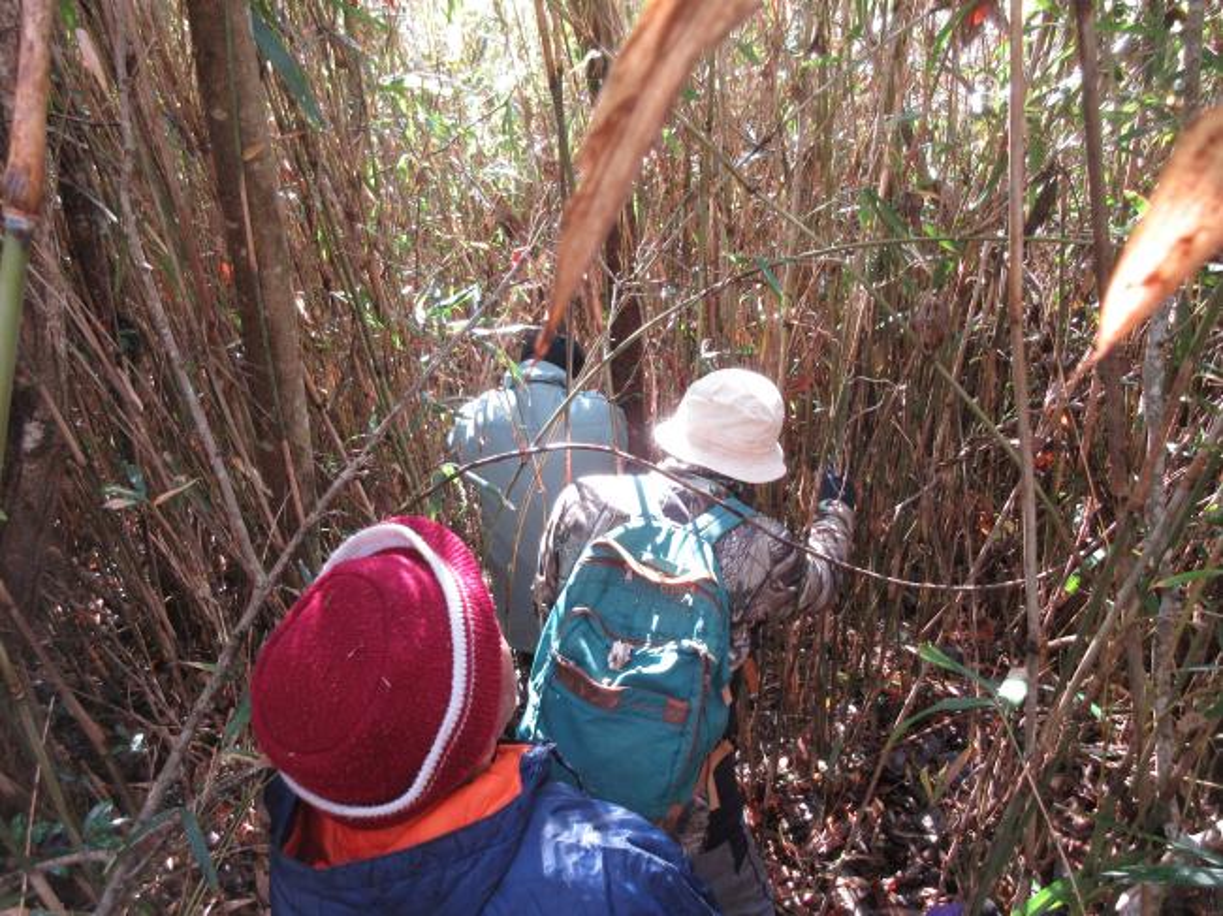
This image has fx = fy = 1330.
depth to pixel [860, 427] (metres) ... 2.45
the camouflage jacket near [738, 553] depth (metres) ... 2.04
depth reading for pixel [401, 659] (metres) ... 1.39
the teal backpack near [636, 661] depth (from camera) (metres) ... 1.86
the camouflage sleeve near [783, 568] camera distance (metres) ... 2.07
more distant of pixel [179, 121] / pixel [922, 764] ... pixel [922, 764]
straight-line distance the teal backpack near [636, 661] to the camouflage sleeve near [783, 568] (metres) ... 0.33
